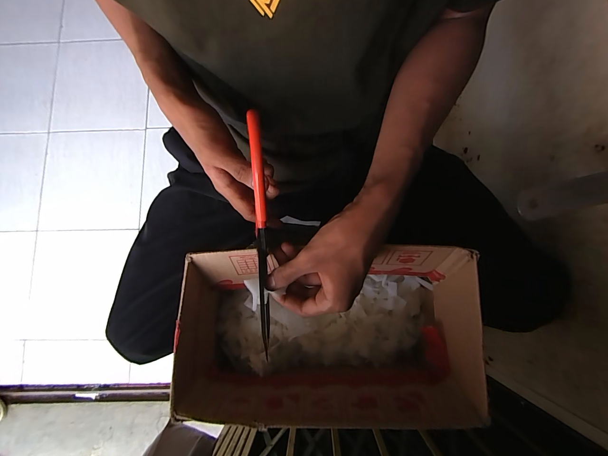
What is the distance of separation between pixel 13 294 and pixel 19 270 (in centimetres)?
8.4

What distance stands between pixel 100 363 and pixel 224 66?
1.15m

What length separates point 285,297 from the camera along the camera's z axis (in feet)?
0.91

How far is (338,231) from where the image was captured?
0.734ft

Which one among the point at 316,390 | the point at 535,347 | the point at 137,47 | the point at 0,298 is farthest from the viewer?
the point at 0,298

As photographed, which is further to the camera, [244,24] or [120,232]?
[120,232]

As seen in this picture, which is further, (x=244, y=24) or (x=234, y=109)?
(x=234, y=109)

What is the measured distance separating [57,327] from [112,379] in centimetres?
27.9

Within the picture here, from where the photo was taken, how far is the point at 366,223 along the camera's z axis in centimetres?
22.0

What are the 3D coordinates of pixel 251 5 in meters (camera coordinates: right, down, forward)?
(-0.037, -0.157, 0.197)

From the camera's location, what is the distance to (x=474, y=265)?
28.7 centimetres

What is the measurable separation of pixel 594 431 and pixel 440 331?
231 millimetres

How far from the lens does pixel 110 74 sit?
114.6cm

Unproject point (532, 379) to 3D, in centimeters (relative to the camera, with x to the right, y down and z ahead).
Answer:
(36.3, 24.0, 44.2)

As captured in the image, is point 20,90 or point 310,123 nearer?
point 310,123

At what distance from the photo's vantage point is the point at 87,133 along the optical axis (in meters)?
1.08

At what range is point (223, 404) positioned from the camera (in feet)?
0.96

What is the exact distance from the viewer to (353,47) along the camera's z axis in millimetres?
217

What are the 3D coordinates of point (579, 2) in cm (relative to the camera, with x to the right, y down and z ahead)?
(36.3, -29.7, 36.6)

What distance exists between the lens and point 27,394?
938 millimetres

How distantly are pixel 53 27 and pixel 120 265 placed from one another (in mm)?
1047

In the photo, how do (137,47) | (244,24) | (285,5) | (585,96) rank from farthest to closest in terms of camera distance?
(585,96) > (137,47) > (244,24) > (285,5)

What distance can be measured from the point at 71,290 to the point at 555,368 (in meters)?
1.41
